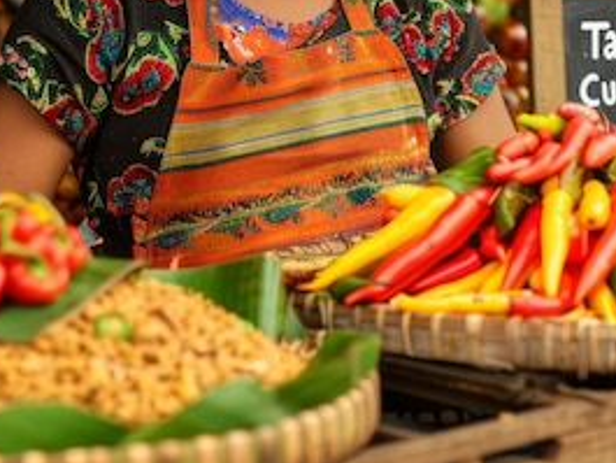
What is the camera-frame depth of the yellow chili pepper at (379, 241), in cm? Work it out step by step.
Opposite edges: (314, 292), (449, 189)
True span across the line of sight: about 22.1 cm
Span in the image = sqrt((449 - 314)^2 + (292 - 189)^2) = 170 px
Focal length: about 1800 px
Depth = focal length * true span / span in the image = 1800 * 22.1 / 170 = 234.0 cm
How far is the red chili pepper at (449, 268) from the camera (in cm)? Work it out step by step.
Opposite edges: (408, 294), (479, 249)
True span across the line of sight: about 10.7 cm
Span in the image = sqrt((479 - 408)^2 + (294 - 249)^2) = 84 px
Depth = focal length * true span / span in the image = 1800 * 10.7 / 84 = 229.3 cm
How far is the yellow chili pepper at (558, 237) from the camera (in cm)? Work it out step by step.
Opposite edges: (556, 179), (556, 296)
True span across the line of sight: about 14.6 cm
Span in the image = 296 - 179 = 117 px
Depth = focal length * true span / span in the image = 1800 * 14.6 / 117 = 224.6 cm
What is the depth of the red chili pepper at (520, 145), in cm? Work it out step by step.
Opposite edges: (495, 153), (540, 138)
True span across the line of sight: about 6.2 cm
Span in the image = sqrt((540 - 495)^2 + (153 - 138)^2) = 47 px
Depth = focal length * true span / span in the image = 1800 * 6.2 / 47 = 237.4 cm
